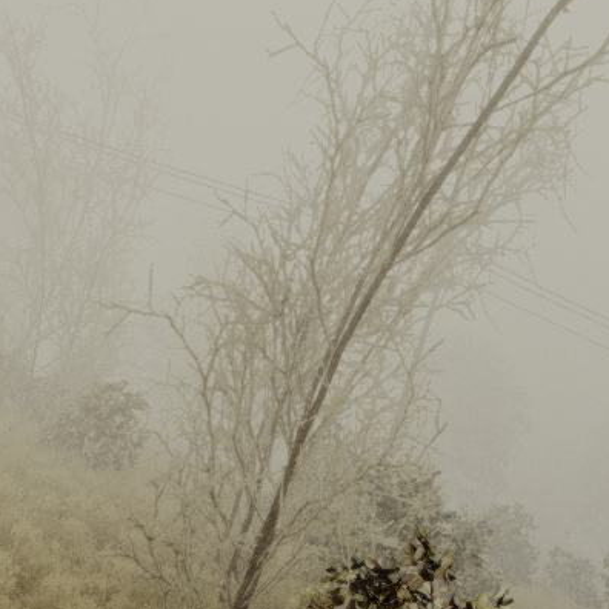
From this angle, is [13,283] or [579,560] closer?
[579,560]

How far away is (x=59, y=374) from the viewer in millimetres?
17469

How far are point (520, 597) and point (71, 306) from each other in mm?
19765

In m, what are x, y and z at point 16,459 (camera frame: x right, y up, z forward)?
(-7.10, -3.82, 11.15)

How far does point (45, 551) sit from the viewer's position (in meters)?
6.01

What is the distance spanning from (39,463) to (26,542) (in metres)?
4.61

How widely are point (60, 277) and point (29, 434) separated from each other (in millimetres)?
6468

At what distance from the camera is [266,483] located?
2255cm

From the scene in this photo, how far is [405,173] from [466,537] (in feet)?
36.6

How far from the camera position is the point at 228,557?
33.3 feet

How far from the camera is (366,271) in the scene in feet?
20.3

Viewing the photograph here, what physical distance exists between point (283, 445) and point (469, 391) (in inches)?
640

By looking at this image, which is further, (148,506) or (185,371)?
(185,371)

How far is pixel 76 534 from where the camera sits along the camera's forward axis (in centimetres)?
754

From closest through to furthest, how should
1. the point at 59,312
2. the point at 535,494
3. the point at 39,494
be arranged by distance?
the point at 39,494, the point at 59,312, the point at 535,494

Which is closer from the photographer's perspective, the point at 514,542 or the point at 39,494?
the point at 39,494

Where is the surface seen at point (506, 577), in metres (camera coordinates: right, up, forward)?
(8.48, -11.68, 20.85)

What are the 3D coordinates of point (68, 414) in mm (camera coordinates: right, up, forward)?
(-7012, -3284, 13689)

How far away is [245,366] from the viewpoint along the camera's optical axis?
18.2 ft

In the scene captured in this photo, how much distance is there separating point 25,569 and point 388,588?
18.7 feet

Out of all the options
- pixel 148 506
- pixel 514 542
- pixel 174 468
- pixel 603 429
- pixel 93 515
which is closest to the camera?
pixel 174 468
